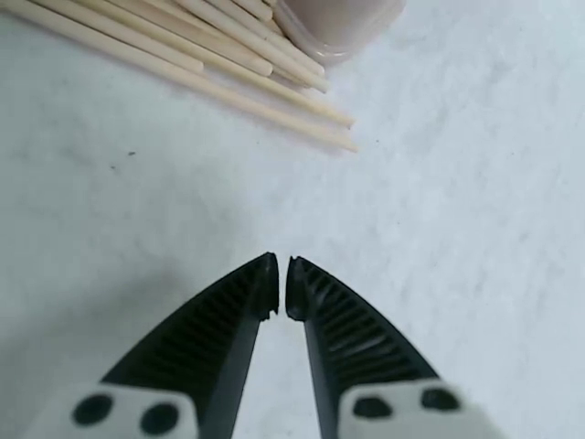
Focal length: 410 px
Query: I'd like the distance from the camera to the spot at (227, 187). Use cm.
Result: 15.9 centimetres
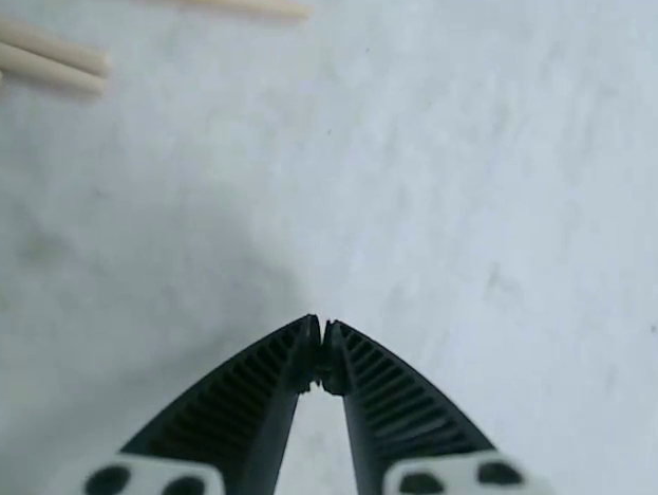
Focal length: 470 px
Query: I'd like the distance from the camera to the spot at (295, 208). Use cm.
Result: 13.7 centimetres
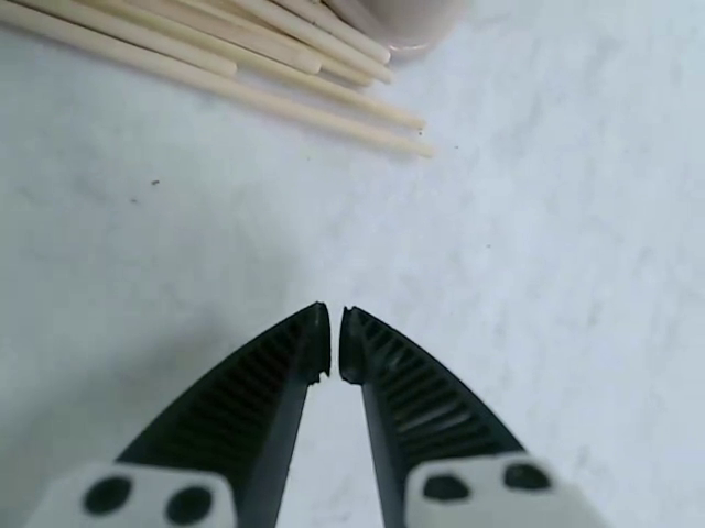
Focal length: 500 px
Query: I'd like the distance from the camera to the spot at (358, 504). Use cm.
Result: 15.0 centimetres
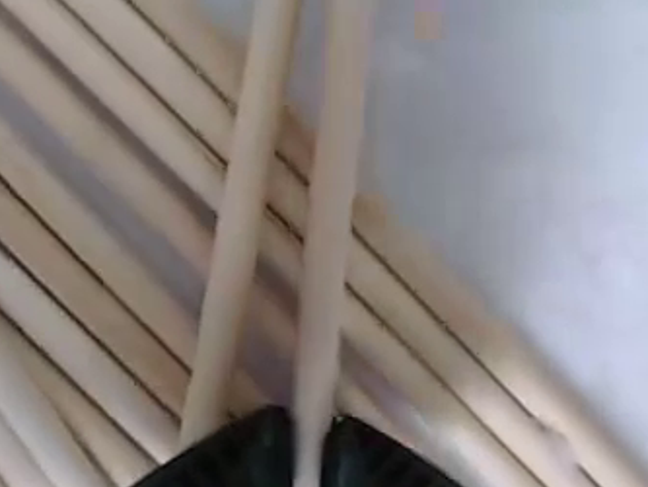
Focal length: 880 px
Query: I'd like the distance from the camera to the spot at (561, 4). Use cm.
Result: 11.8 centimetres
